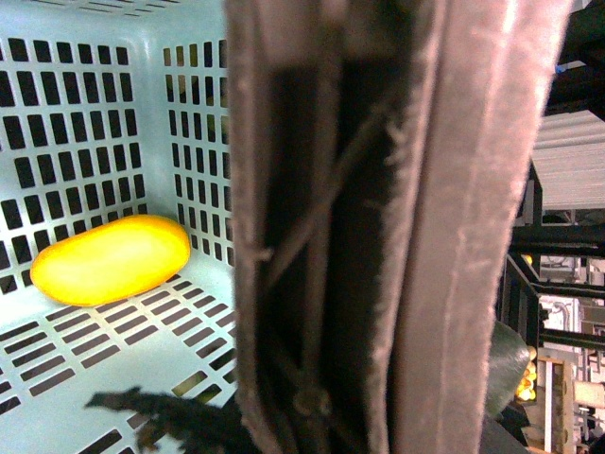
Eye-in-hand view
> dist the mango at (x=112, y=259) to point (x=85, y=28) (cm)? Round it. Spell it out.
sixteen centimetres
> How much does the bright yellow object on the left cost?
I can't tell its price from this photo.
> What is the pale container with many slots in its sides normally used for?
Holding or carrying items
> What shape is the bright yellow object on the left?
A rounded, elongated oval
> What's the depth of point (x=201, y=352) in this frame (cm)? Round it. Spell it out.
twenty-five centimetres
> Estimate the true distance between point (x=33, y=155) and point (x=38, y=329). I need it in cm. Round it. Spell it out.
twelve centimetres
